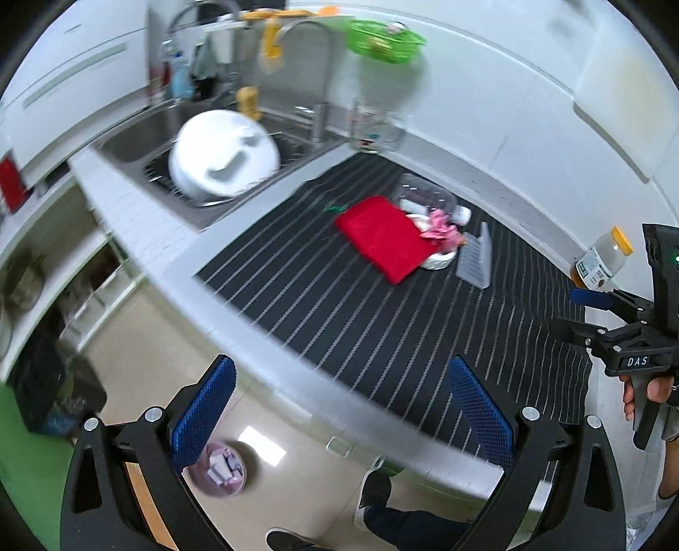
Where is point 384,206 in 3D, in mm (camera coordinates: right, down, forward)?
(60, -116, 363)

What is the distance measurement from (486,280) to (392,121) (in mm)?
361

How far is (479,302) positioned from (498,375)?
10.6cm

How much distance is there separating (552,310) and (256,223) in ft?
1.675

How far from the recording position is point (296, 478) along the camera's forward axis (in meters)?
0.785

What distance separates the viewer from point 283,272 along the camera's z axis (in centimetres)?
30.1

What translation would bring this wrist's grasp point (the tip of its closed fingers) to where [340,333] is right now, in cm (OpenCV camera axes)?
(-0.1, 1.5, 14.2)

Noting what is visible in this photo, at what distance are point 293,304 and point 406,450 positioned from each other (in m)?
0.194

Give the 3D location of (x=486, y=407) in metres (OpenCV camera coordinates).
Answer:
(0.050, 0.042, 0.073)

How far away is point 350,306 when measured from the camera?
0.293 meters

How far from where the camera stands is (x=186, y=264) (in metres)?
0.282

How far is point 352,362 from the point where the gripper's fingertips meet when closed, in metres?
0.133

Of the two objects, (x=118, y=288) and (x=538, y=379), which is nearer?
(x=538, y=379)

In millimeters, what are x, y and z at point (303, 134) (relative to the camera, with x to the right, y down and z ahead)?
(-90, -349, 521)

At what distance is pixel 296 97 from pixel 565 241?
0.757 meters

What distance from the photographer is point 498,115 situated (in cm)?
36.3

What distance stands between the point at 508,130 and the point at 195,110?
0.912m

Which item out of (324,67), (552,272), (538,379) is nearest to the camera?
(538,379)

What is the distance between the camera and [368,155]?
498 millimetres

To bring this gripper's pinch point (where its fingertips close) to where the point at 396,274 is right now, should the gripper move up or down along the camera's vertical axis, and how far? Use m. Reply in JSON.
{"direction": "up", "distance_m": 0.050}

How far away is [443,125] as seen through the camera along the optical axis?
1.460ft

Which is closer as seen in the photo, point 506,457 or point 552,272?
point 506,457

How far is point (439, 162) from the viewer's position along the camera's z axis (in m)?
0.501

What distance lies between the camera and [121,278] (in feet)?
2.947

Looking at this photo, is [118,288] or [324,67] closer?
[324,67]

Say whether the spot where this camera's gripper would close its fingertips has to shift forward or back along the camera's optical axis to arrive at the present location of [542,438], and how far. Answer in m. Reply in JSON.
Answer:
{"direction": "back", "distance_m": 0.081}

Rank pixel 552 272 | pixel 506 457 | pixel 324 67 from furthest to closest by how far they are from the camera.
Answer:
pixel 324 67 → pixel 552 272 → pixel 506 457
